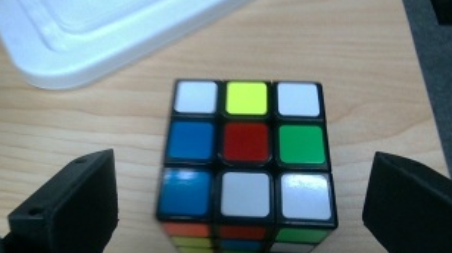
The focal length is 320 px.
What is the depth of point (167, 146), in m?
0.110
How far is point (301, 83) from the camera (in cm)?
11.8
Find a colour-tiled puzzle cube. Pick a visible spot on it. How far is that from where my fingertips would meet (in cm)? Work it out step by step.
Where the fingertips would meet: pixel (233, 172), depth ≈ 11.2 cm
Colour-tiled puzzle cube: pixel (246, 199), depth ≈ 10.0 cm
Ahead = object depth - fingertip depth = 10.0 - 11.2 = -1.2 cm
Right of the fingertips ≈ 0.3 cm
Down from the fingertips ≈ 0.8 cm
Distance = √(ahead² + right² + down²) = √((-1.2)² + 0.3² + 0.8²) = 1.5 cm
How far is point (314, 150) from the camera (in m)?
0.105
